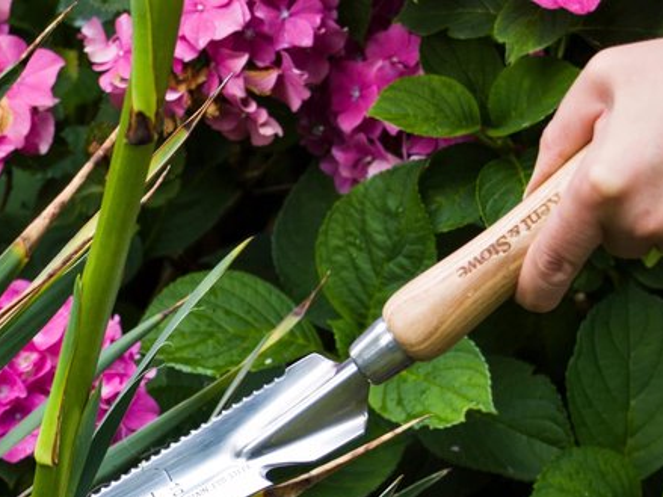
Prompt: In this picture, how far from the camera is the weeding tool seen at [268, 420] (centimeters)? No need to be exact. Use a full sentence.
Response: Seen from the camera, the weeding tool seen at [268, 420] lies at a depth of 92 cm.

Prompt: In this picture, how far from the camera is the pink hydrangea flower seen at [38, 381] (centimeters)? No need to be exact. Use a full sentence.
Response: Seen from the camera, the pink hydrangea flower seen at [38, 381] lies at a depth of 113 cm.

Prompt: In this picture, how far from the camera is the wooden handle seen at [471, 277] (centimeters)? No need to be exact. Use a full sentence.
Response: Seen from the camera, the wooden handle seen at [471, 277] lies at a depth of 92 cm.

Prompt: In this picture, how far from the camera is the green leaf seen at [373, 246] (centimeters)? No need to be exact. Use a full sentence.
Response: Seen from the camera, the green leaf seen at [373, 246] lies at a depth of 118 cm.

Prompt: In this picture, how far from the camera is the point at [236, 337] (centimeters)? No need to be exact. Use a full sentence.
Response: Seen from the camera, the point at [236, 337] lies at a depth of 117 cm.

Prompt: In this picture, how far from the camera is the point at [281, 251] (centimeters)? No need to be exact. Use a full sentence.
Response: Seen from the camera, the point at [281, 251] lies at a depth of 127 cm.

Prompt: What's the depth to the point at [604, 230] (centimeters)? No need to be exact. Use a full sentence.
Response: In camera coordinates, the point at [604, 230] has a depth of 90 cm.

